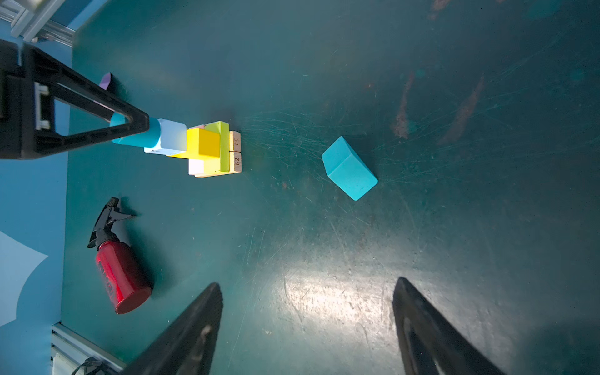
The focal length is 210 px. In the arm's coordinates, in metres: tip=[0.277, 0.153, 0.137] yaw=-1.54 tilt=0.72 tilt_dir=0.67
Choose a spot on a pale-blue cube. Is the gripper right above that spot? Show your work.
Pale-blue cube: at (347, 169)
Spot straight below the gripper: (359, 237)
Error right in the picture ≈ -0.004 m
Error up in the picture ≈ 0.061 m
Picture right, in the arm's axes = (cos(yaw), sin(yaw)) = (cos(-1.54), sin(-1.54)) = (0.031, -1.000)
Picture up, in the arm's axes = (-sin(yaw), cos(yaw)) = (1.000, 0.031)
Move = error right × picture right + error up × picture up = -0.004 × (0.031, -1.000) + 0.061 × (1.000, 0.031) = (0.061, 0.006) m
New position = tip + move = (0.277, 0.153) + (0.061, 0.006) = (0.338, 0.159) m
Distance to move = √(0.061² + 0.006²) = 0.061 m
Lined up (within 0.02 m)? 0.061 ≥ 0.02, so no
